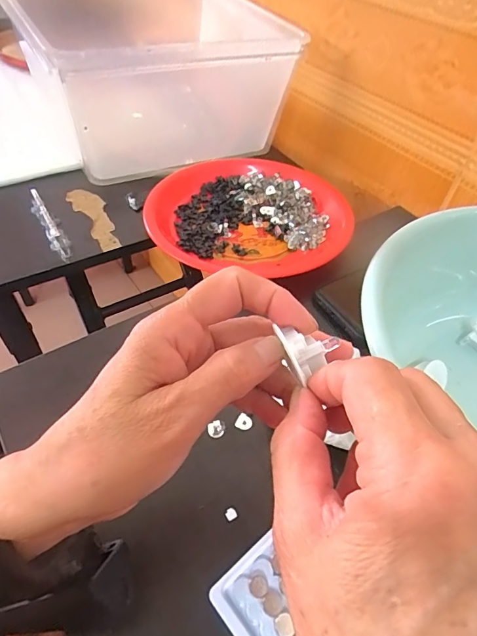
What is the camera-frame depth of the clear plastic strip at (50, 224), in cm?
45.6
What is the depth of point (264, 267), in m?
0.475
